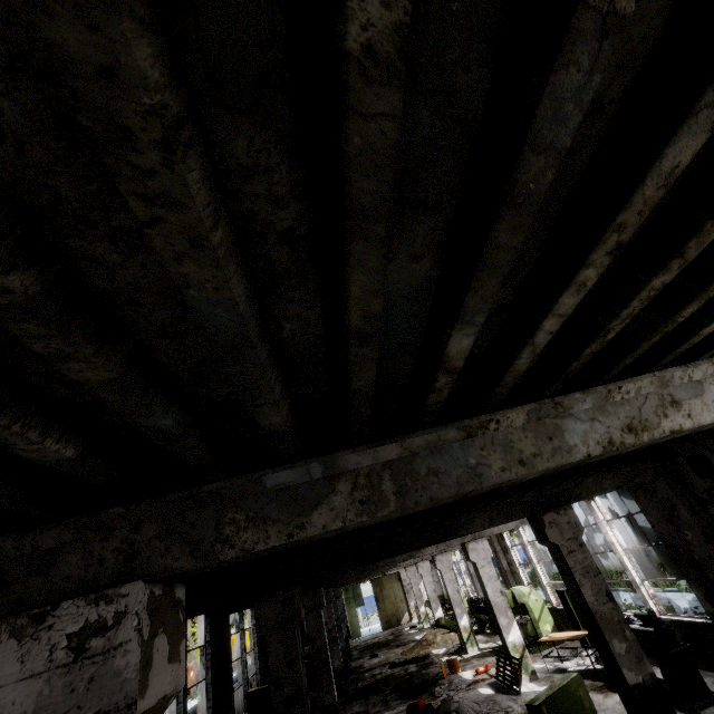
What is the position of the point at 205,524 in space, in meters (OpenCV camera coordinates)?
(-0.89, 0.99, 2.10)

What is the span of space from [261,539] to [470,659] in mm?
17917

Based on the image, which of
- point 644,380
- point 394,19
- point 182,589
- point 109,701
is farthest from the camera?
point 644,380

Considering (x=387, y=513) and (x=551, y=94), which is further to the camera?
(x=387, y=513)

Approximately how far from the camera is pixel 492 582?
475 inches

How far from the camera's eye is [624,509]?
2303 cm

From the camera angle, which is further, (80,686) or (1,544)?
(1,544)

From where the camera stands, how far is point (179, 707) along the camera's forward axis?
8391mm

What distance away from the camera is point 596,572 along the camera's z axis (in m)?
7.08

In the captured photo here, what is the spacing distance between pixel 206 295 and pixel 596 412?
259 cm

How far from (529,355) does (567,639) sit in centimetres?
1295

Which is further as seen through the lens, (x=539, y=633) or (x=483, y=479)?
(x=539, y=633)

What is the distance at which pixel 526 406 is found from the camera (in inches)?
94.3

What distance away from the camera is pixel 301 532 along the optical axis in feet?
7.02

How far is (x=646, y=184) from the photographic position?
48.7 inches

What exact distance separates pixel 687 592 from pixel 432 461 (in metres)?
21.0

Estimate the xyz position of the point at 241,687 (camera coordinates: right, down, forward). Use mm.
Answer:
(-4152, 11893, 12836)

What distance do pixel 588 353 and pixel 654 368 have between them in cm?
121

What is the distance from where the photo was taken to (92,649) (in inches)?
68.7

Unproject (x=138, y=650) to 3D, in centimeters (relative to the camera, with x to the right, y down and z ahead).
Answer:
(-106, 143, 174)

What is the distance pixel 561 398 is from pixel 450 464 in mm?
899

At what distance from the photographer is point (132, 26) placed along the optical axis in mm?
633

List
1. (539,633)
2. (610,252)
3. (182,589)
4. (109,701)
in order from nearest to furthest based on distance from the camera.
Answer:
(610,252) → (109,701) → (182,589) → (539,633)
